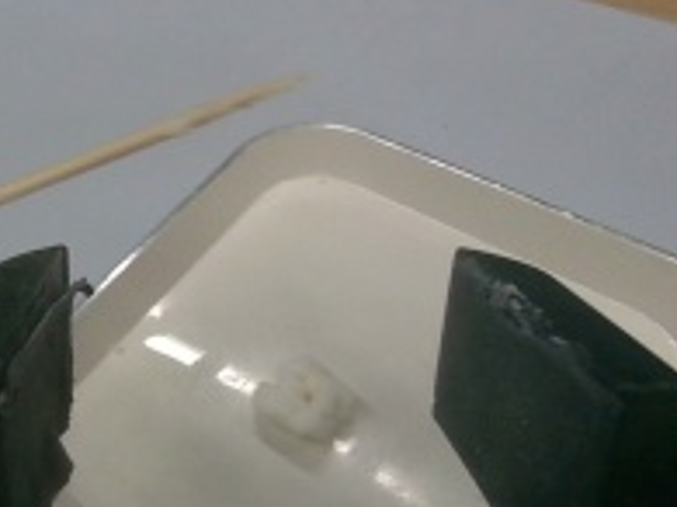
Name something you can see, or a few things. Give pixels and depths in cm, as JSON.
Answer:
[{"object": "tray", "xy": [664, 283], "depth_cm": 21.9}]

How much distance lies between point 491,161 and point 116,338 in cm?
13.7

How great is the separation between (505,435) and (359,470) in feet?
0.370

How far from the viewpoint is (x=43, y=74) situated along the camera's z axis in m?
0.298

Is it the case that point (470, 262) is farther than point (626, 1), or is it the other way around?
point (626, 1)

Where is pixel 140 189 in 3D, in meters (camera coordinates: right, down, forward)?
(-0.069, -0.023, 0.258)

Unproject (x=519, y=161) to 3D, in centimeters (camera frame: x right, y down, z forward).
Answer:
(5.7, -3.0, 26.7)

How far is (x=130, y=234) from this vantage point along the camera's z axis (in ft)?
0.803

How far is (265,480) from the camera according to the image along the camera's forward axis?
191 mm

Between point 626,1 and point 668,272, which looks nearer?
point 668,272

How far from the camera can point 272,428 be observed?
20.0 centimetres

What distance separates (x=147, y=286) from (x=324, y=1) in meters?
0.167

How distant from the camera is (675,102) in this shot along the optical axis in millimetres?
286

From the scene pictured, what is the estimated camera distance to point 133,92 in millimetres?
292

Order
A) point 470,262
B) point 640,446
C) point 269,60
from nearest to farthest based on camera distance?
point 640,446, point 470,262, point 269,60

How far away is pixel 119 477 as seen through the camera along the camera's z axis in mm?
189

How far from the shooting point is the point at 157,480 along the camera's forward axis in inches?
7.45

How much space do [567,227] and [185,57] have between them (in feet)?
0.539
